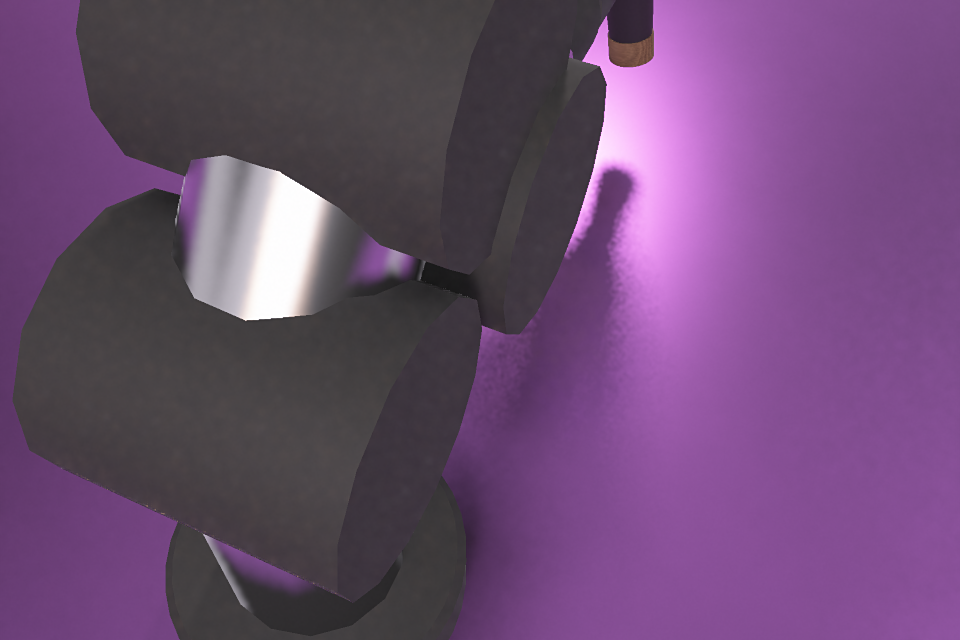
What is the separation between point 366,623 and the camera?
394mm

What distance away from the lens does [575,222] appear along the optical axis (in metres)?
0.387

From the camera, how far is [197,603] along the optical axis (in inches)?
15.65

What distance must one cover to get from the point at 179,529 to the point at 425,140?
0.891ft

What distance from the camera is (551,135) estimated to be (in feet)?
0.957

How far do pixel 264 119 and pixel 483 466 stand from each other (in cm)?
28.0

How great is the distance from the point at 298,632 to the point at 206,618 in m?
0.042

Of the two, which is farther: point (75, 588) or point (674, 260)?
point (674, 260)

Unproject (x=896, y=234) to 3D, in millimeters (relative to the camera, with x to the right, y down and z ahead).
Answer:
(272, -56, 590)

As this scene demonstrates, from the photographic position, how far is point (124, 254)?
275 millimetres

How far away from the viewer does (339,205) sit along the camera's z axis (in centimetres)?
25.3

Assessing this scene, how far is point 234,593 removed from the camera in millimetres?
401

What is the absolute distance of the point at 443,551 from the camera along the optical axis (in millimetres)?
414

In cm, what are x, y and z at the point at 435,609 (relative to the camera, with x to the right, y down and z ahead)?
(-2.0, 12.8, 39.8)

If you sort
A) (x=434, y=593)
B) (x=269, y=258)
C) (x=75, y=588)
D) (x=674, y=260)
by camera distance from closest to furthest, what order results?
(x=269, y=258), (x=434, y=593), (x=75, y=588), (x=674, y=260)

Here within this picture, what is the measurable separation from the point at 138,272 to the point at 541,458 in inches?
10.55

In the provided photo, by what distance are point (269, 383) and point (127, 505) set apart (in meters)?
0.255

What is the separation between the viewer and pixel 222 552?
34.0 centimetres

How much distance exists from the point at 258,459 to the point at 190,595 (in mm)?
181

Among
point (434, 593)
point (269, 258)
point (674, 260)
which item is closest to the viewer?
point (269, 258)

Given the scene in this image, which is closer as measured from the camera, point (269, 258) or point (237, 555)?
point (269, 258)

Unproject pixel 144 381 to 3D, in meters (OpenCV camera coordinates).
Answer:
(-0.096, 0.018, 0.259)
